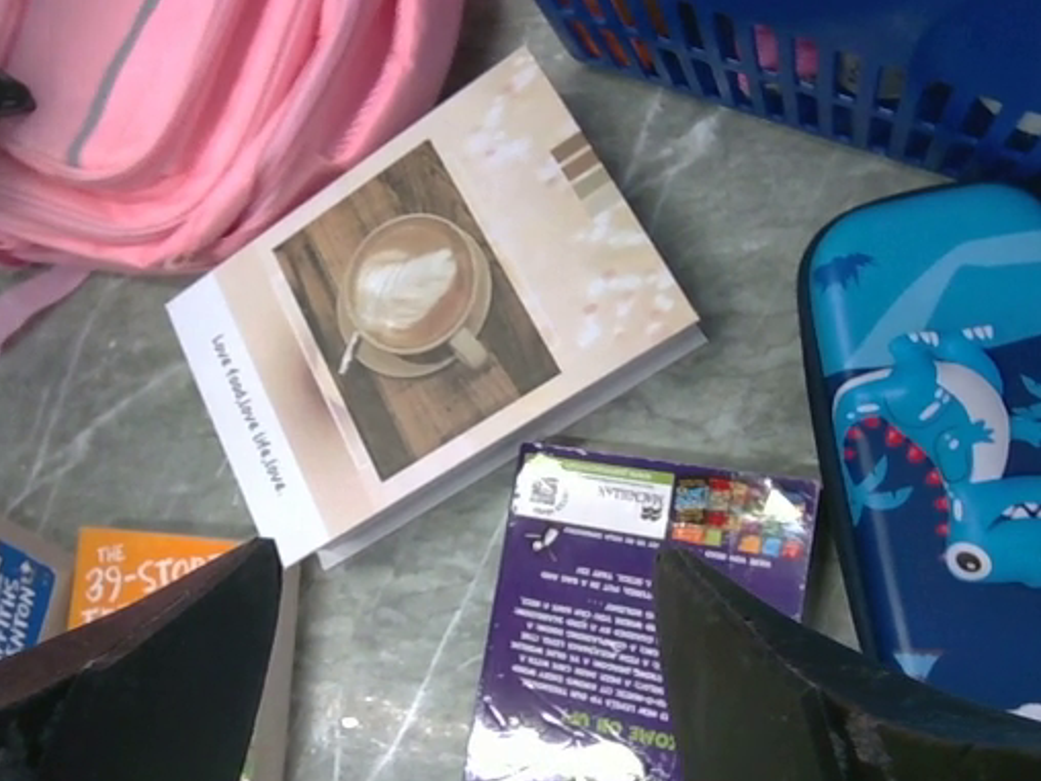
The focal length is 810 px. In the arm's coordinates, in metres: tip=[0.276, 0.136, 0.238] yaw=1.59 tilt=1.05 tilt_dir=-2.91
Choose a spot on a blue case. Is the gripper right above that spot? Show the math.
Blue case: at (964, 390)
Spot straight below the gripper: (639, 570)
Gap right in the image ~ 0.119 m
Gap up in the image ~ 0.065 m
Image right, in the arm's axes = (cos(yaw), sin(yaw)) = (cos(1.59), sin(1.59)) = (-0.019, 1.000)
Image up, in the arm's axes = (-sin(yaw), cos(yaw)) = (-1.000, -0.019)
Move = gap right * image right + gap up * image up = 0.119 * (-0.019, 1.000) + 0.065 * (-1.000, -0.019) = (-0.067, 0.118) m
Goal = tip + move = (0.276, 0.136) + (-0.067, 0.118) = (0.209, 0.254) m
Distance to move = sqrt((-0.067)**2 + 0.118**2) = 0.136 m
Lined up (within 0.02 m)? 0.136 >= 0.02, so no
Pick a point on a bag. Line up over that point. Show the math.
Bag: at (203, 99)
Spot straight below the gripper: (639, 570)
Gap right in the image ~ -0.206 m
Gap up in the image ~ 0.230 m
Image right, in the arm's axes = (cos(yaw), sin(yaw)) = (cos(1.59), sin(1.59)) = (-0.019, 1.000)
Image up, in the arm's axes = (-sin(yaw), cos(yaw)) = (-1.000, -0.019)
Move = gap right * image right + gap up * image up = -0.206 * (-0.019, 1.000) + 0.230 * (-1.000, -0.019) = (-0.226, -0.210) m
Goal = tip + move = (0.276, 0.136) + (-0.226, -0.210) = (0.050, -0.074) m
Distance to move = sqrt((-0.226)**2 + (-0.210)**2) = 0.309 m
Lined up before the move (within 0.02 m)? 0.309 >= 0.02, so no
